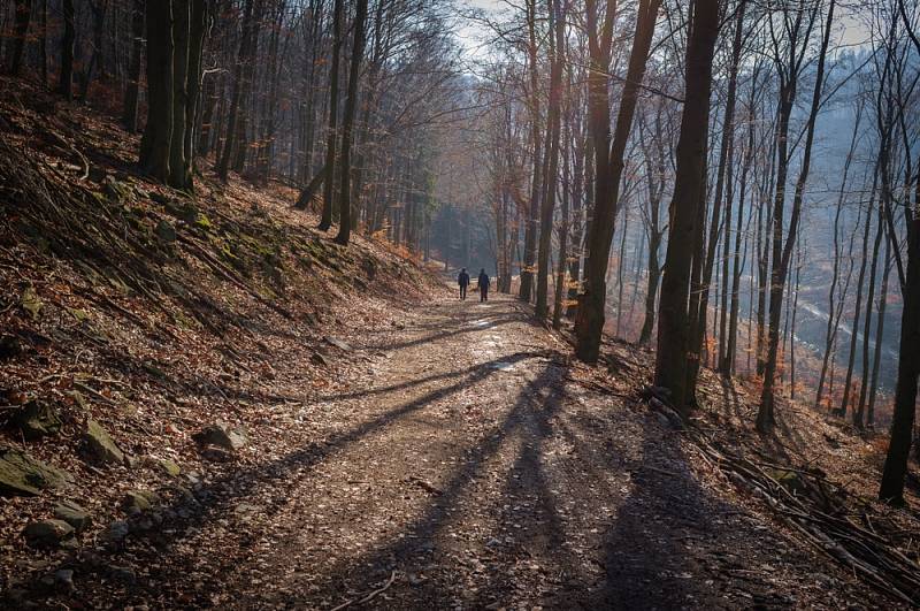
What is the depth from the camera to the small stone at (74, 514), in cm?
341.0
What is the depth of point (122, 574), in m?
3.185
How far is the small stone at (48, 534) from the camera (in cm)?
317.6
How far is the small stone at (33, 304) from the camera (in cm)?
523.4
